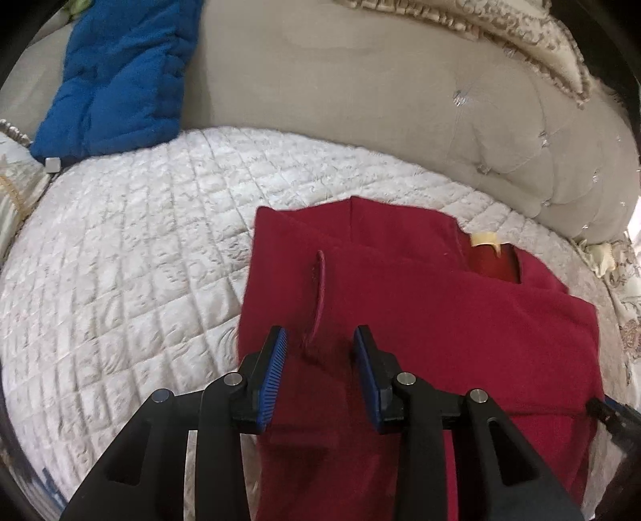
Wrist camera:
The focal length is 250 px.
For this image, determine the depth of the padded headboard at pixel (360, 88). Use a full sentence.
From where the picture was taken, the padded headboard at pixel (360, 88) is about 0.283m away.
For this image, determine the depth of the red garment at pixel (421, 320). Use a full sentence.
From where the picture was taken, the red garment at pixel (421, 320) is about 0.143m away.
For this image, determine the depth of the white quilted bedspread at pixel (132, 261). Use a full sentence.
From where the picture was taken, the white quilted bedspread at pixel (132, 261) is about 0.172m away.
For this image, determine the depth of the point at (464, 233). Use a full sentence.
From where the picture was taken, the point at (464, 233) is about 0.236m away.
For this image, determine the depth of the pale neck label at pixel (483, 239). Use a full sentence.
From where the picture was taken, the pale neck label at pixel (483, 239) is about 0.221m away.
